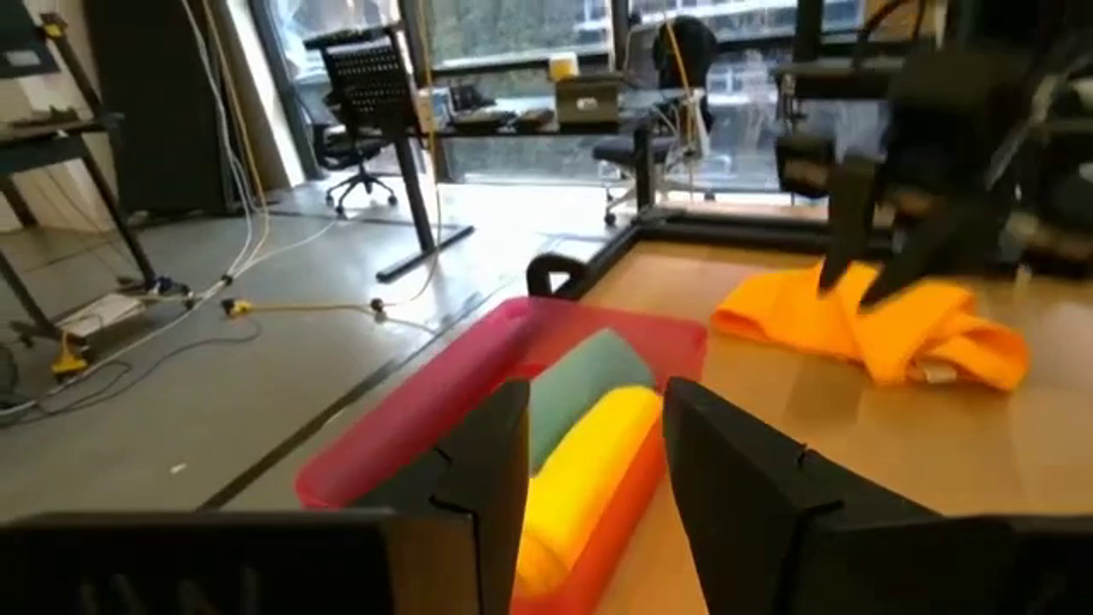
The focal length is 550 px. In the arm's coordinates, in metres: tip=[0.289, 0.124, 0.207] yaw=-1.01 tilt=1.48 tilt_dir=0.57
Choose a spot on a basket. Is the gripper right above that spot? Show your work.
Basket: pixel (427, 402)
Spot straight below the gripper: below the picture
Error right in the picture ~ -0.125 m
Error up in the picture ~ 0.265 m
Picture right, in the arm's axes = (cos(yaw), sin(yaw)) = (cos(-1.01), sin(-1.01)) = (0.532, -0.847)
Picture up, in the arm's axes = (-sin(yaw), cos(yaw)) = (0.847, 0.532)
Move = error right * picture right + error up * picture up = -0.125 * (0.532, -0.847) + 0.265 * (0.847, 0.532) = (0.158, 0.247) m
Target = tip + move = (0.289, 0.124) + (0.158, 0.247) = (0.447, 0.371) m
Distance to move = sqrt(0.158**2 + 0.247**2) = 0.293 m
Lined up (within 0.02 m)? 0.293 >= 0.02, so no
